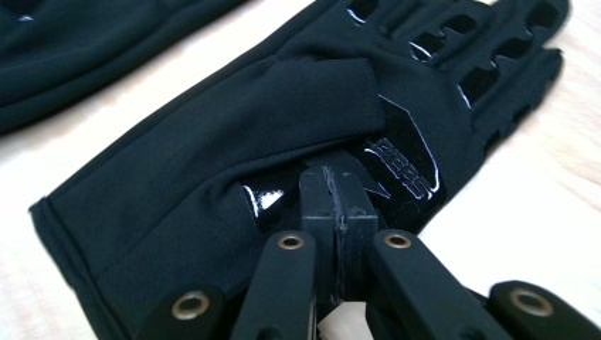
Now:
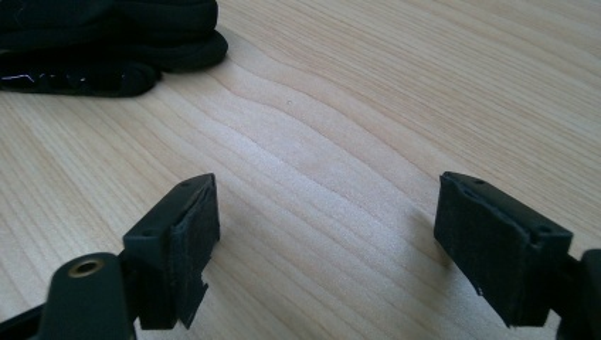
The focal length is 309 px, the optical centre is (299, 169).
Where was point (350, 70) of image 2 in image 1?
out of view
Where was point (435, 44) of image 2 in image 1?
out of view
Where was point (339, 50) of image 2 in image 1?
out of view
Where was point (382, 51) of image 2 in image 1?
out of view
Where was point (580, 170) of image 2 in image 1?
out of view
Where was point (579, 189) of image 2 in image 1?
out of view
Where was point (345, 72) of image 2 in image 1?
out of view
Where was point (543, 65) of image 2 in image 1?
out of view
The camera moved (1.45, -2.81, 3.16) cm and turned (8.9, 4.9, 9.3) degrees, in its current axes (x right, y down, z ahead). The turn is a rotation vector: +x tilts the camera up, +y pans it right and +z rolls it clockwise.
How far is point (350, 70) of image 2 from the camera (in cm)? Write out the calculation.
Same point in image 1: out of view, so can't triangulate
Depth ~ 14.2 cm
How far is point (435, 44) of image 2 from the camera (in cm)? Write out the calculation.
Same point in image 1: out of view, so can't triangulate
Depth ~ 15.1 cm
